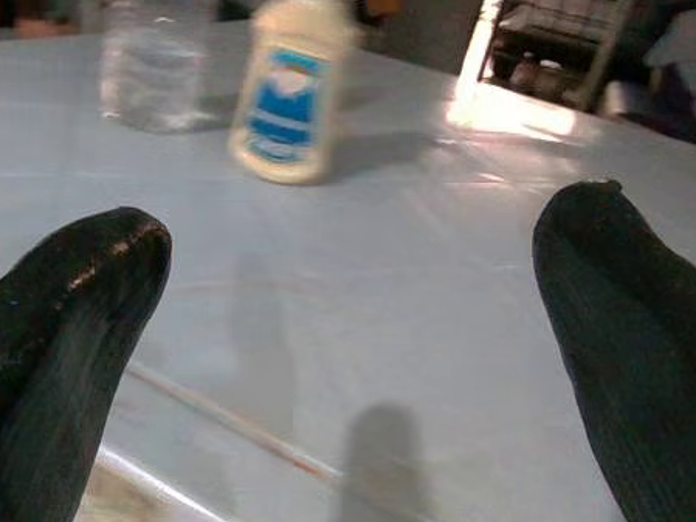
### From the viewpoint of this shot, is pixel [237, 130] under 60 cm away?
Yep

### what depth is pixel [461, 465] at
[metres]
About 0.208 m

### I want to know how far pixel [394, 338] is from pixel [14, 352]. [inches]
About 8.0 in

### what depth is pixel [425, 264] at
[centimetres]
About 32.3 cm

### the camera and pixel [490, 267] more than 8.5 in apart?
Yep

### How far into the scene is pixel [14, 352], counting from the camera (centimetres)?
About 6.2 cm

